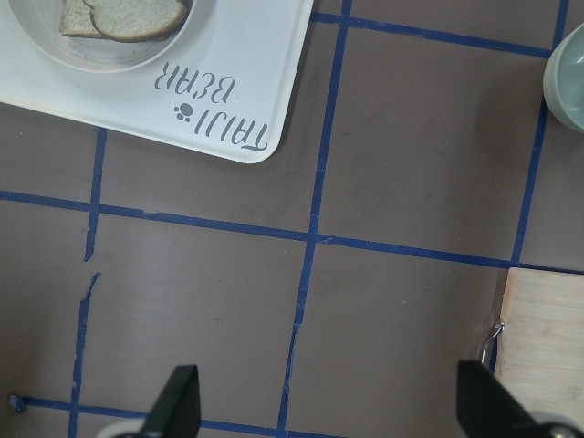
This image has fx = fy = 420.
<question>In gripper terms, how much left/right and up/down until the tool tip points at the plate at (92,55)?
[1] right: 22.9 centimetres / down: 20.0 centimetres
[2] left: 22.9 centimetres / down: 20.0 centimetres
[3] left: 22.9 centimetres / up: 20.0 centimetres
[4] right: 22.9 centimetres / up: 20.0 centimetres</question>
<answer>[3]</answer>
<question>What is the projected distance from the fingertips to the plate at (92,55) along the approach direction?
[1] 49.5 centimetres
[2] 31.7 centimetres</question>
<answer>[2]</answer>
